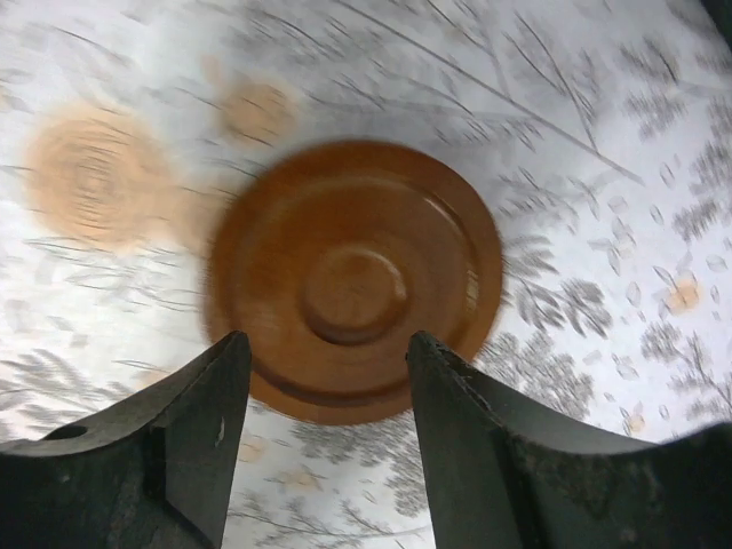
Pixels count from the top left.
**Question:** What is the true 3D distance from the spot at pixel column 399, row 367 to the spot at pixel column 161, row 244? Reply in plain English.
**Answer:** roughly 4.0 inches

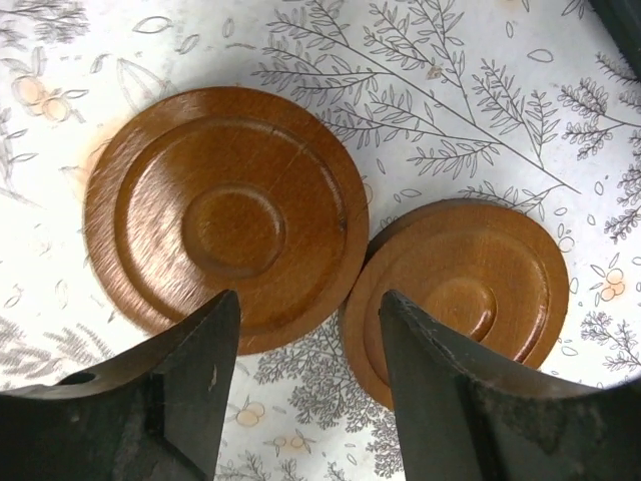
**Question:** What is the true 3D distance from the spot at pixel column 595, row 317 to the spot at pixel column 438, row 415? Reply in plain English.
**Answer:** roughly 7.5 inches

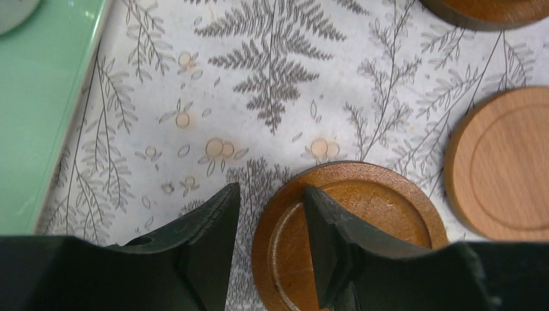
**Question:** What is the true 3D distance from the spot at pixel column 88, row 94 to the spot at pixel column 349, row 222? Reply in plain English.
**Answer:** roughly 6.3 inches

